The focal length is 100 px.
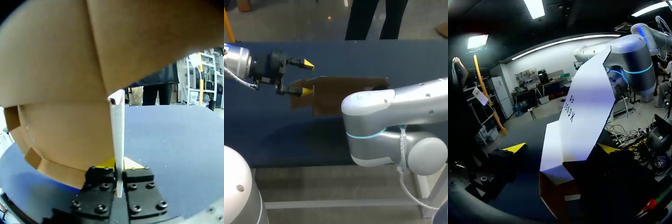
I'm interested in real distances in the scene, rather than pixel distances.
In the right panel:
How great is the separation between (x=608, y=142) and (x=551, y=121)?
1.398ft

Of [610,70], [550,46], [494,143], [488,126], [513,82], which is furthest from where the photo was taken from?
[513,82]

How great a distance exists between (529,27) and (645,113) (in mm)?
4597

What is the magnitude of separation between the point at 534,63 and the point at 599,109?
198.55 inches

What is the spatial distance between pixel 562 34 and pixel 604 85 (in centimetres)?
505.0

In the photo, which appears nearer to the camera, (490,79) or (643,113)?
(643,113)

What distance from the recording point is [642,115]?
4.528 feet

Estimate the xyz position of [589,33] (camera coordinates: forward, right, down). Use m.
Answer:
(3.543, 1.449, -3.903)

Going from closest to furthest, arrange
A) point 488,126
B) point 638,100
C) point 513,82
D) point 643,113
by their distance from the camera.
1. point 643,113
2. point 638,100
3. point 488,126
4. point 513,82

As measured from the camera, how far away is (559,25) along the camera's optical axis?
10.406 ft

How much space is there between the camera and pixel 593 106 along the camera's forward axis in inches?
3.87

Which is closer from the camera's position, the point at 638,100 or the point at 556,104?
the point at 638,100

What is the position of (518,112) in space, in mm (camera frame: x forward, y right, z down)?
(3685, -1641, 15)

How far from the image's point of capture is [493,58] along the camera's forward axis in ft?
11.959

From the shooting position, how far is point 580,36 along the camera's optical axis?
3.666 m

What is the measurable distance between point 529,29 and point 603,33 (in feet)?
12.051

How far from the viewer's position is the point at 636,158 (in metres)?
0.735

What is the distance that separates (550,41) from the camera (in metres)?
3.760

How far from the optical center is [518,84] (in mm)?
4654

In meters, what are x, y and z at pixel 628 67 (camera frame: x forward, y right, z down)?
(0.208, 0.191, -0.125)

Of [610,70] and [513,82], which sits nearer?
[610,70]

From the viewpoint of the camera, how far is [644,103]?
1668mm

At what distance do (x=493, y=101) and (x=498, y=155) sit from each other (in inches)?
170.38
